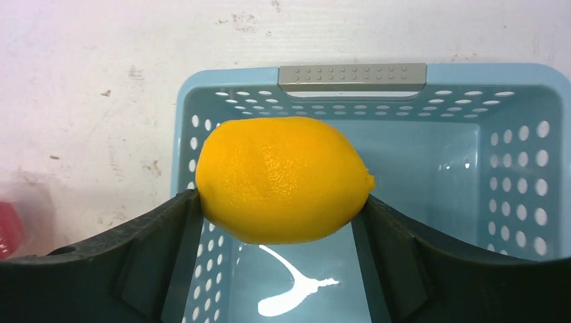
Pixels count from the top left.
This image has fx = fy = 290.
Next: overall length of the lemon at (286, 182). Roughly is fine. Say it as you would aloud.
Eight centimetres
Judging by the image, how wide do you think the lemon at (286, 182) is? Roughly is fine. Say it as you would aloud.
Five centimetres
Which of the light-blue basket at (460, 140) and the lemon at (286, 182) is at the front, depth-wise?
The lemon
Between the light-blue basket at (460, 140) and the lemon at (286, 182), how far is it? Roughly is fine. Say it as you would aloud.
Seventeen centimetres
